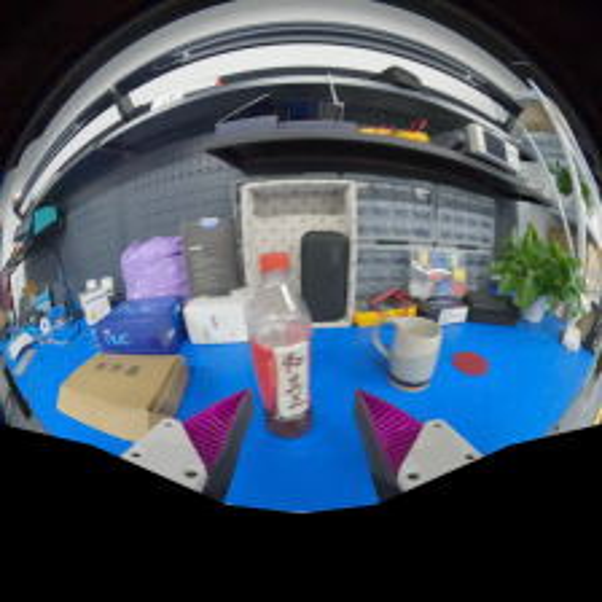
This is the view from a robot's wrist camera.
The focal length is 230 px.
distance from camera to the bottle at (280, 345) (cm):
21.5
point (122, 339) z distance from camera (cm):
38.0
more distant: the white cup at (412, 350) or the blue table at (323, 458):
white cup
